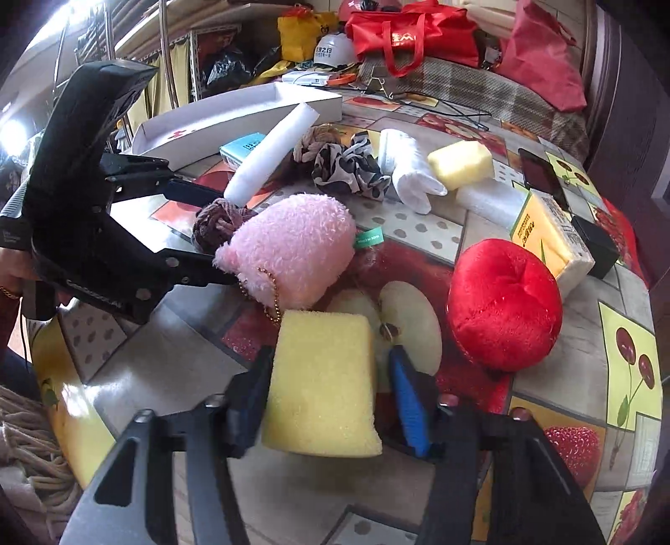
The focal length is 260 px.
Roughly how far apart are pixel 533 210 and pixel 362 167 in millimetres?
138

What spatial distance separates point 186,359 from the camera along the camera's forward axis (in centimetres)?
12.2

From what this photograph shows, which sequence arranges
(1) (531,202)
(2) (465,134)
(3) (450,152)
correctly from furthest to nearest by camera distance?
(2) (465,134) → (3) (450,152) → (1) (531,202)

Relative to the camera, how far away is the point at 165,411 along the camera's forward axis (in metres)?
0.102

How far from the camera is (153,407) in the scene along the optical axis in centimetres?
10.2

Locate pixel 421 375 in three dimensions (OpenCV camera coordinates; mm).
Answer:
(34, 35, 92)

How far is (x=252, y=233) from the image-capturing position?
124 mm

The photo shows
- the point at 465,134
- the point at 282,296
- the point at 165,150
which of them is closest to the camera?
the point at 282,296

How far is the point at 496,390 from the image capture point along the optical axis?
0.108m

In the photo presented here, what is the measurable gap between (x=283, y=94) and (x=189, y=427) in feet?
1.852

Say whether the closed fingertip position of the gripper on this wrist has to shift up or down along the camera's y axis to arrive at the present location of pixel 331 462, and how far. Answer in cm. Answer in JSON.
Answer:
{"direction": "down", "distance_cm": 4.1}

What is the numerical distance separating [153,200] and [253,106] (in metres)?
0.333

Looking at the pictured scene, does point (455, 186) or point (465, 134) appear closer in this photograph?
point (455, 186)

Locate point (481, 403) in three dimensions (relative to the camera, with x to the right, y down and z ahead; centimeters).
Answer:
(7.6, 6.1, 10.5)

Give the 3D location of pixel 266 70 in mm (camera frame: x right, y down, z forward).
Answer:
(-271, -883, 773)

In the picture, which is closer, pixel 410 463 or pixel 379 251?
pixel 410 463

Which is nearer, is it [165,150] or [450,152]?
[450,152]

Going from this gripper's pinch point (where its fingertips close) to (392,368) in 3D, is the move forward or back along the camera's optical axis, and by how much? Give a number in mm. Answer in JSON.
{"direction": "back", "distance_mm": 22}

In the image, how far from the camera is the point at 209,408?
70 mm

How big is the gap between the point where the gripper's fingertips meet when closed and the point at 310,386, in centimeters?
3.9

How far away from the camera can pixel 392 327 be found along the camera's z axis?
0.134m

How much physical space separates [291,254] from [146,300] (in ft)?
0.249

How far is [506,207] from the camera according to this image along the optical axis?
0.594 feet

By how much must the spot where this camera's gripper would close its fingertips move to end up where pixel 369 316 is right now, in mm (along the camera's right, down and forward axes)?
(19, -19, 8)

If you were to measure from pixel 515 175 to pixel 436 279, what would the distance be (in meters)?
0.257

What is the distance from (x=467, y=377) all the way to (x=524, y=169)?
0.334 meters

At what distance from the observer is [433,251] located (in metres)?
0.169
